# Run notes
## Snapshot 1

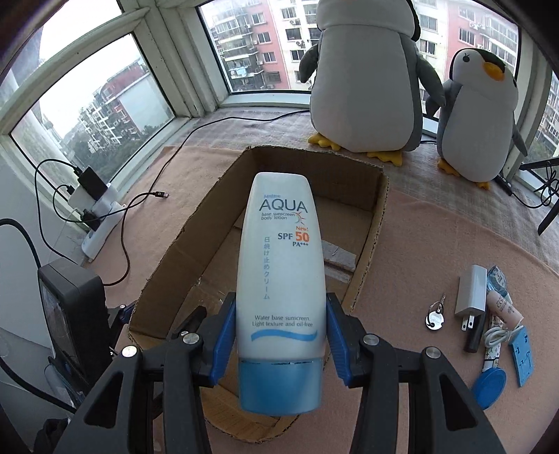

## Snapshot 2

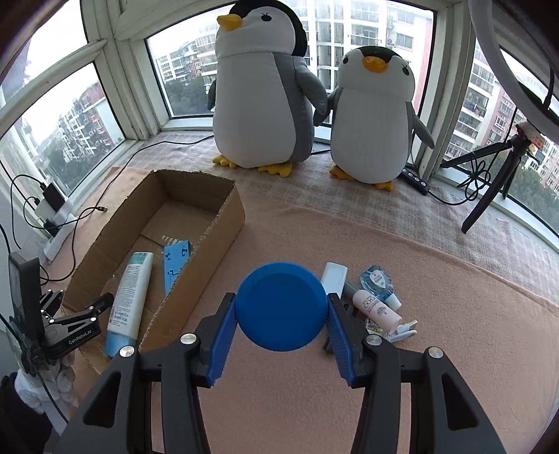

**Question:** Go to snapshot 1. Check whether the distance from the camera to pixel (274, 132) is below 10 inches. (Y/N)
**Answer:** N

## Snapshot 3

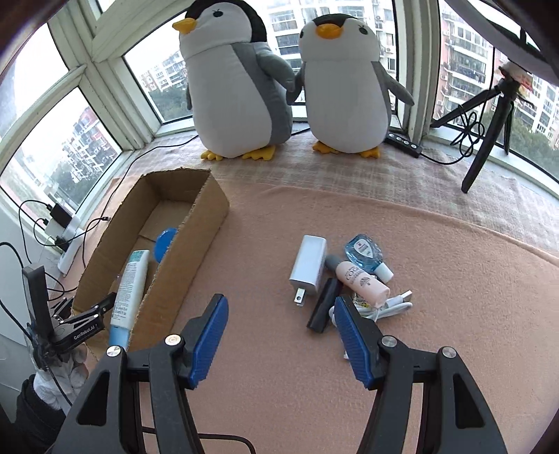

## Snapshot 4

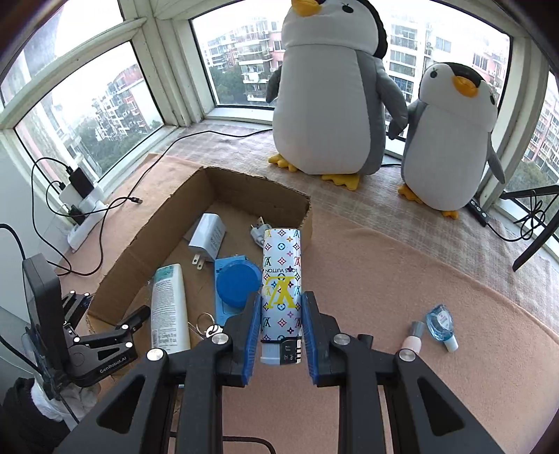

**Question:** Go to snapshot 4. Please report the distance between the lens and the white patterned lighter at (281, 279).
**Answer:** about 4.6 inches

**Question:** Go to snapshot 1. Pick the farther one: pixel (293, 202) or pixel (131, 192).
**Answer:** pixel (131, 192)

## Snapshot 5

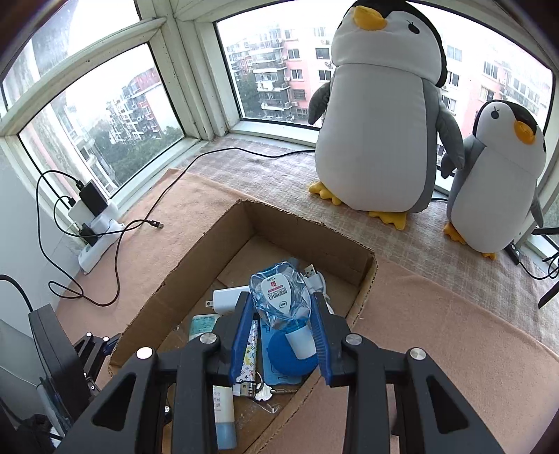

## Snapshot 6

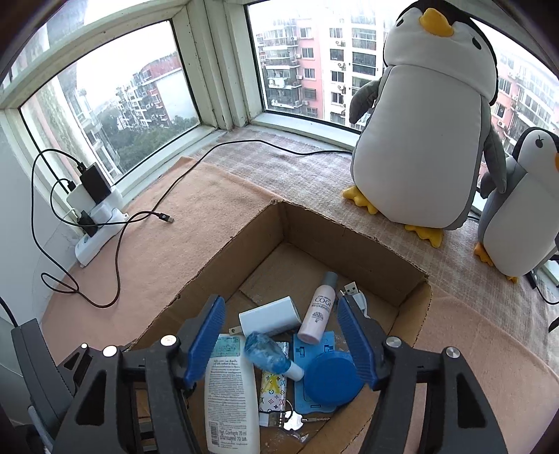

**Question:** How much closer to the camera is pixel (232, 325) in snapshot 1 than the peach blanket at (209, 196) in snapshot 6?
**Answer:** 8.9 inches

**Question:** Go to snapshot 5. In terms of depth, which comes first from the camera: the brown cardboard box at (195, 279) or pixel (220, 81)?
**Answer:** the brown cardboard box at (195, 279)

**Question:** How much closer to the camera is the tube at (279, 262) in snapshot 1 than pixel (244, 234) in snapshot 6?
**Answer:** 3.5 inches

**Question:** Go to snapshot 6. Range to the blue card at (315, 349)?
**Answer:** about 6.7 inches

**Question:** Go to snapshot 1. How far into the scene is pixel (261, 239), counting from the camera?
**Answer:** about 4.5 inches

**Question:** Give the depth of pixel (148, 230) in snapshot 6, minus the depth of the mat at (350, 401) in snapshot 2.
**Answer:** 5.6 inches

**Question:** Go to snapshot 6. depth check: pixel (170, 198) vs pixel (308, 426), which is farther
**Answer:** pixel (170, 198)

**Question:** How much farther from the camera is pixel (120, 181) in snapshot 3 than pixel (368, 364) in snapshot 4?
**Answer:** 15.2 inches

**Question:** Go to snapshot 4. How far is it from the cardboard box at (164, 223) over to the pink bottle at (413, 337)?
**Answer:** about 12.2 inches

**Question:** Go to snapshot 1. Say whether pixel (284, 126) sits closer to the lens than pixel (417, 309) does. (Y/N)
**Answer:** N

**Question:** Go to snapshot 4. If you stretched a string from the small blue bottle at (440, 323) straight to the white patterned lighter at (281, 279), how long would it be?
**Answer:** about 7.1 inches

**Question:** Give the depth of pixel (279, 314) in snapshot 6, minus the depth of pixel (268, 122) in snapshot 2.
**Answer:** -4.3 inches

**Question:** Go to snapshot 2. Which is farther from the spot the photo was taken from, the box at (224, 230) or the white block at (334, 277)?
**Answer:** the box

